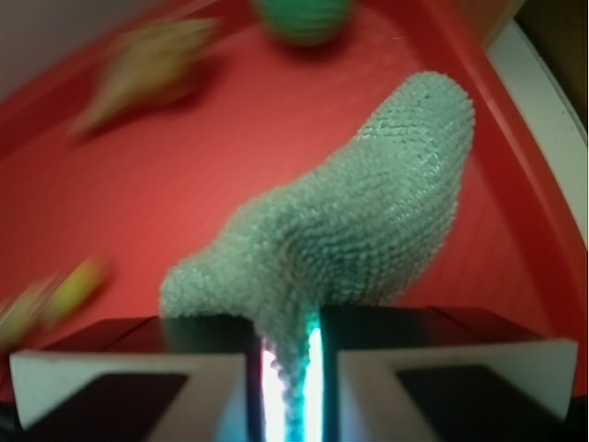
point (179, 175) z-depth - 6 in
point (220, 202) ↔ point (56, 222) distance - 3 in
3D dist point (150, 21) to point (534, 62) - 7 in
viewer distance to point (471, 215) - 5 in
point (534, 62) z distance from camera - 5 in
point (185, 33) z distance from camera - 5 in
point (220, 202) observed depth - 5 in
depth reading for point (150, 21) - 5 in
